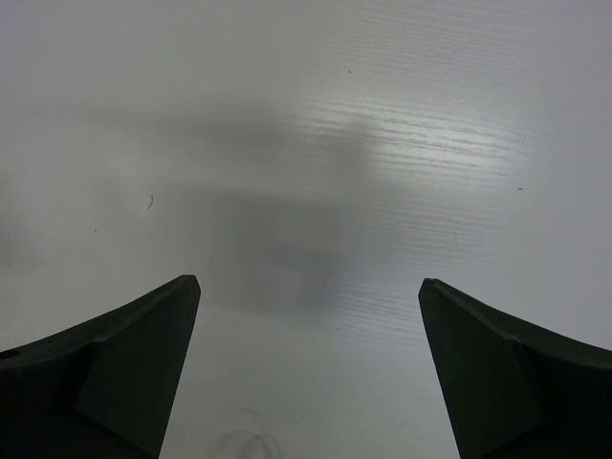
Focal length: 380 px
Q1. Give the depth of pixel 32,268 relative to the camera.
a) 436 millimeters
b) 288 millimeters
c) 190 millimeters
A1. b

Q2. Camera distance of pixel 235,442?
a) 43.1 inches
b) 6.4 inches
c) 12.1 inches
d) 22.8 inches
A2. c

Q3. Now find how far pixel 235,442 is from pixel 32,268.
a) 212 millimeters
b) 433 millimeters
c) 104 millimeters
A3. a

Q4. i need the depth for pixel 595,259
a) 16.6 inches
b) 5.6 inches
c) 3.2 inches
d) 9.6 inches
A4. d

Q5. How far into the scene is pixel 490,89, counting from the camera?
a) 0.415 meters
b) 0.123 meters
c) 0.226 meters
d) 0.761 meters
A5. c

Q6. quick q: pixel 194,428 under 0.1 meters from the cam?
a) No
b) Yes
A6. a

